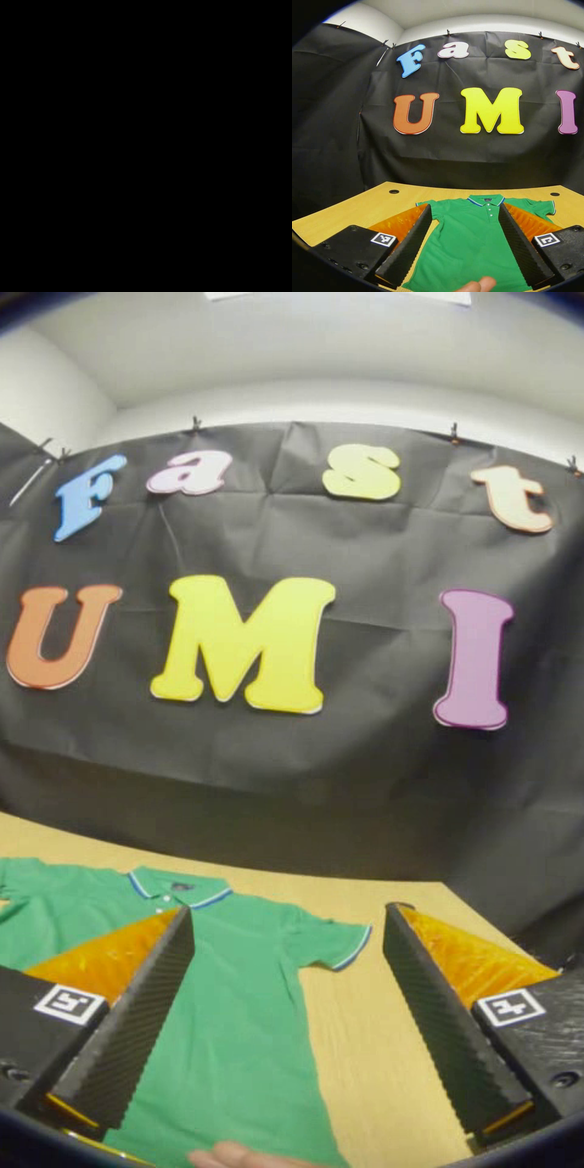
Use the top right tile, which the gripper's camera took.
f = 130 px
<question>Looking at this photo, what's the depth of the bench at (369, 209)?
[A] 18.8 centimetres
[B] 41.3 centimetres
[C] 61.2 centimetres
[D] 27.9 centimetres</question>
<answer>[B]</answer>
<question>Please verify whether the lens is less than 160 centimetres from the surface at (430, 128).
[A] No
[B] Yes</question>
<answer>[B]</answer>
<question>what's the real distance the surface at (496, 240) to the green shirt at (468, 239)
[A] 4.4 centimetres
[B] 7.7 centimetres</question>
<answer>[B]</answer>
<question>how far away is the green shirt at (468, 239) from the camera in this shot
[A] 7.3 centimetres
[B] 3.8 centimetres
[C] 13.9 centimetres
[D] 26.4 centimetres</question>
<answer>[D]</answer>
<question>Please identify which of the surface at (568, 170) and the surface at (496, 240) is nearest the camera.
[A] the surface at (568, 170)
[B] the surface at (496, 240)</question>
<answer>[B]</answer>
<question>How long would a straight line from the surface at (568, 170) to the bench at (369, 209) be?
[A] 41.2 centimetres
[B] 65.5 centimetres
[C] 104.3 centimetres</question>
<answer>[C]</answer>
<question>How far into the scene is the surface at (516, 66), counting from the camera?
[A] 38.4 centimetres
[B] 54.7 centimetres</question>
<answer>[B]</answer>
